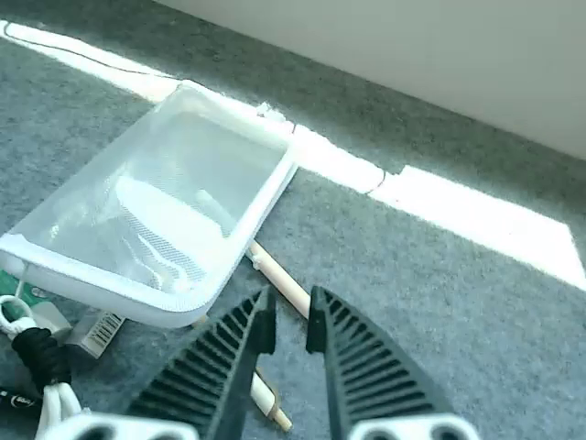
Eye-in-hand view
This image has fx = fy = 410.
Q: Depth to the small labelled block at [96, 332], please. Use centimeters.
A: 22.8 centimeters
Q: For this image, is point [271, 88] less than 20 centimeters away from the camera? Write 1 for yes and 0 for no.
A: 0
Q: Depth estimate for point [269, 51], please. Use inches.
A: 18.9 inches
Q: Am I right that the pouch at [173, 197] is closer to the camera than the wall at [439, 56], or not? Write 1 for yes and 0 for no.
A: 1
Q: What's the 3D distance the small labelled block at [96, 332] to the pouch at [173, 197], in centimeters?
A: 12.0 centimeters
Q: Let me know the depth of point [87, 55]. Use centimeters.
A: 40.9 centimeters
